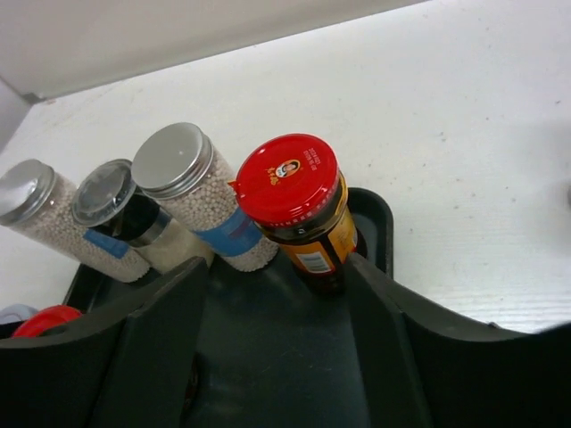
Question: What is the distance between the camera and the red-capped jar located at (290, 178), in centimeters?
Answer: That's 21cm.

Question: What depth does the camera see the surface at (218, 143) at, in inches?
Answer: Around 18in.

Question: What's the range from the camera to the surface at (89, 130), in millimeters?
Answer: Close to 590mm.

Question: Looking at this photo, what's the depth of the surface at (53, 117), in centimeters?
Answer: Close to 66cm.

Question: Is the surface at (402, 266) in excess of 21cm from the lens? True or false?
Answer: true

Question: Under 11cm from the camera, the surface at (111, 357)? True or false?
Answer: true

